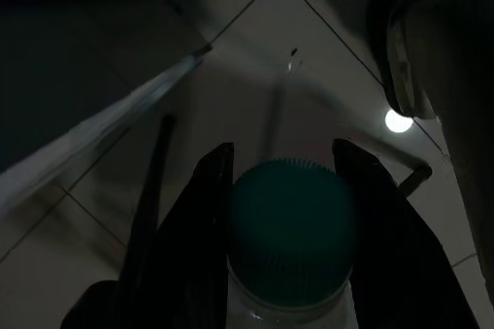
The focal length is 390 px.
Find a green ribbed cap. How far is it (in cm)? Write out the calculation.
Pixel: (292, 228)
Edges: (290, 307), (294, 159)
Size in the image = sqrt((294 - 290)^2 + (307 - 159)^2) = 148 px
Actual size: about 3.0 cm
Distance = focal length * actual size / size in the image = 390 * 3.0 / 148 = 7.9 cm
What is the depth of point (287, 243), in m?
0.073
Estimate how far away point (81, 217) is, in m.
0.752
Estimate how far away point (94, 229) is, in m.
0.754
